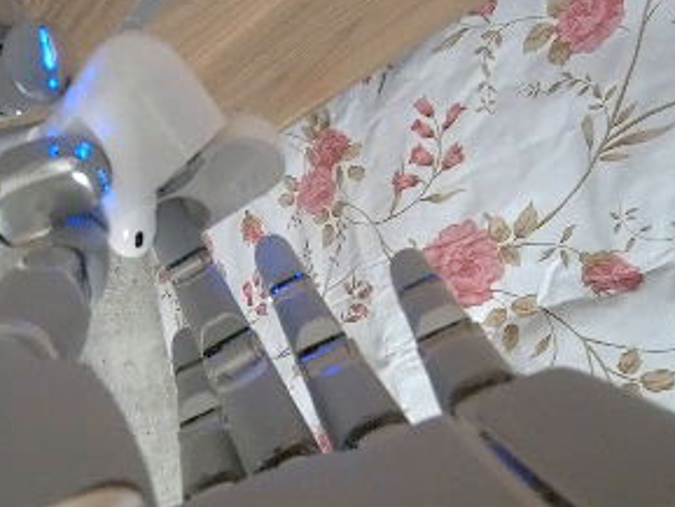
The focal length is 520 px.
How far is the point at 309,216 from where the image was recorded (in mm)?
666

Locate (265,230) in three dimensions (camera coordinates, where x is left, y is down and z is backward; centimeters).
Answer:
(10.1, -2.8, -70.4)

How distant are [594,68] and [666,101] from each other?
5.8 centimetres

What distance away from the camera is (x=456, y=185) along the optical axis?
564mm

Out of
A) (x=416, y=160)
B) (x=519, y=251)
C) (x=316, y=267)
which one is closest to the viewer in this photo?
(x=519, y=251)

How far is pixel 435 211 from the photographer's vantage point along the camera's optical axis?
57.5 centimetres

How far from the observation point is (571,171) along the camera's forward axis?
513 millimetres

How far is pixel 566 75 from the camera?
1.691 ft

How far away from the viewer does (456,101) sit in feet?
1.851

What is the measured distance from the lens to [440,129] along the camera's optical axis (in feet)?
1.882

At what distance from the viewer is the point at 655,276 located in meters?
0.479

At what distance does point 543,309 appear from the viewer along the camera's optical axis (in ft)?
1.714

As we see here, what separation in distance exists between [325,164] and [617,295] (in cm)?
32.0

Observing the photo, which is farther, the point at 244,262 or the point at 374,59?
the point at 244,262

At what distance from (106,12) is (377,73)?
0.310m

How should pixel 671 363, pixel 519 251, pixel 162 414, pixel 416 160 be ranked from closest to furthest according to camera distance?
pixel 671 363 → pixel 519 251 → pixel 416 160 → pixel 162 414

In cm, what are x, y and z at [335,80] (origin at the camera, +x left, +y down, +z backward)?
(0.9, -16.3, -58.0)

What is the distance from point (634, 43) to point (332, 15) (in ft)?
0.774

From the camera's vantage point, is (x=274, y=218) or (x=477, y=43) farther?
(x=274, y=218)

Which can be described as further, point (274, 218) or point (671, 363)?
point (274, 218)

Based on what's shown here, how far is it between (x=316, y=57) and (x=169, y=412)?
25.39 inches

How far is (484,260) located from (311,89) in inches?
9.38

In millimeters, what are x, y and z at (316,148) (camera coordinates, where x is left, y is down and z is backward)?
(32, -115, -658)
